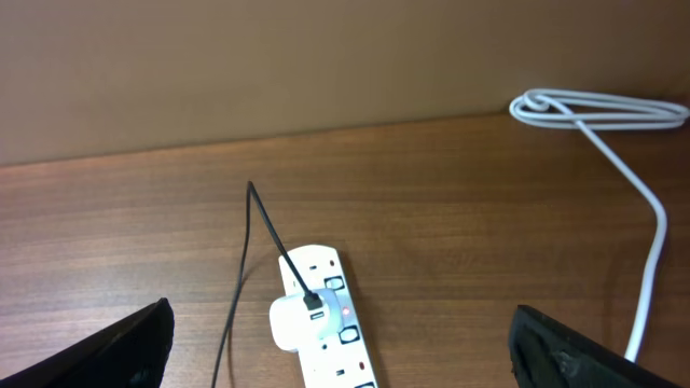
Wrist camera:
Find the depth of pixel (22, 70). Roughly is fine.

0.39 meters

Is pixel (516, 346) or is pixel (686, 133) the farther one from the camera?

pixel (686, 133)

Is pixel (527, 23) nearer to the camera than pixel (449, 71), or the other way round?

pixel (527, 23)

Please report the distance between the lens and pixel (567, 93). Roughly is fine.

0.47 meters

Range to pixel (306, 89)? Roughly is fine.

0.44 meters

